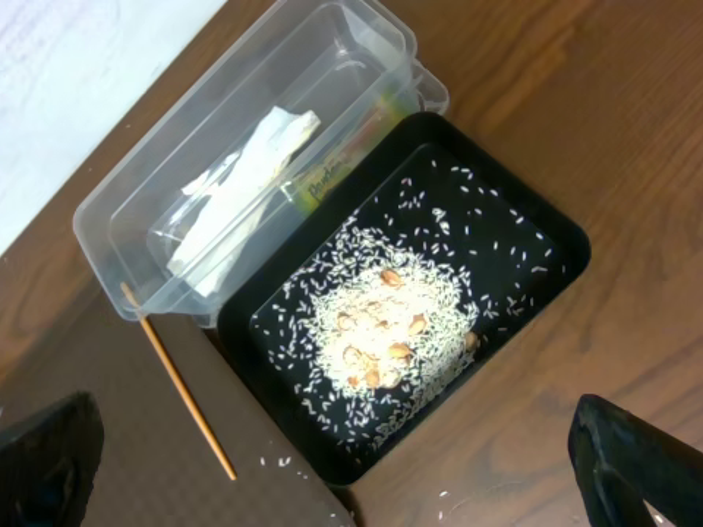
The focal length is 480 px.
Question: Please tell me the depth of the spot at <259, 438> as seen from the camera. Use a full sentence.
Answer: The distance from the camera to the spot at <259, 438> is 16.8 in.

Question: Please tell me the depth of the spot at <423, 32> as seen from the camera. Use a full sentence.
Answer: The distance from the camera to the spot at <423, 32> is 18.0 in.

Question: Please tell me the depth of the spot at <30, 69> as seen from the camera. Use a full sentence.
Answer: The distance from the camera to the spot at <30, 69> is 17.9 in.

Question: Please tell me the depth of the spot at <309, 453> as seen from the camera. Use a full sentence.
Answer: The distance from the camera to the spot at <309, 453> is 15.8 in.

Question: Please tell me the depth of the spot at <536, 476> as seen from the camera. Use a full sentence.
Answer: The distance from the camera to the spot at <536, 476> is 14.0 in.

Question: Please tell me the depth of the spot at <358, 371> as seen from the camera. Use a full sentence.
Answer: The distance from the camera to the spot at <358, 371> is 16.1 in.

